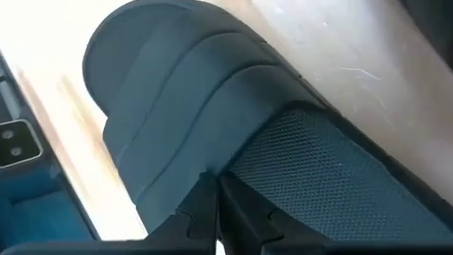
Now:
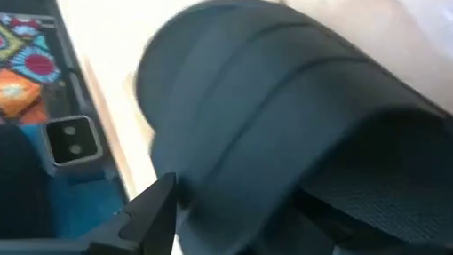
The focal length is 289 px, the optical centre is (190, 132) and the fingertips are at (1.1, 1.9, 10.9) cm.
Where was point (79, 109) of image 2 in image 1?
[13, 118]
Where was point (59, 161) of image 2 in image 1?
[1, 164]
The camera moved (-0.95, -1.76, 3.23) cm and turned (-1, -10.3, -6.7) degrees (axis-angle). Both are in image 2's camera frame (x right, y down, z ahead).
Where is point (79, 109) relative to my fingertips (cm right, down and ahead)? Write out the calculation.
In image 1: (13, 118)
Lens distortion: small, but the shift is too small to rely on once the turn is undone
Depth ≈ 27.4 cm
Right of the camera = (x - centre x) × depth / focal length = (79 - 190) × 27.4 / 289 = -10.5 cm
Down from the camera = (y - centre y) × depth / focal length = (109 - 132) × 27.4 / 289 = -2.2 cm
From the fingertips = (right, down, depth) - fingertips = (-10.5, -2.2, 27.4) - (1.1, 1.9, 10.9) = (-11.6, -4.1, 16.5) cm
Between the fingers? no
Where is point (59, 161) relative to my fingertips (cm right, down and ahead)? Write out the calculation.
In image 1: (1, 164)
Lens distortion: small
Corrected for the turn = (1, 164) rotated by (1, 10.3, 6.7) degrees = (66, 139)
Disparity in y = 139 - 161 = -22 px
Pixels from centre = 139 - 132 = 7 px
Depth = (focal length × move down - pixels from centre × move ahead) / disparity = (289 × (-1.76) - 7 × 3.23) / (-22) = (-508.64 - 22.61) / (-22) = -531.25 / (-22) = 24.1 cm
Right of the camera = (x - centre x) × depth / focal length = (59 - 190) × 24.1 / 289 = -10.9 cm
Down from the camera = (y - centre y) × depth / focal length = (161 - 132) × 24.1 / 289 = 2.4 cm
From the fingertips = (right, down, depth) - fingertips = (-10.9, 2.4, 24.1) - (1.1, 1.9, 10.9) = (-12.0, 0.5, 13.2) cm
Between the fingers? no
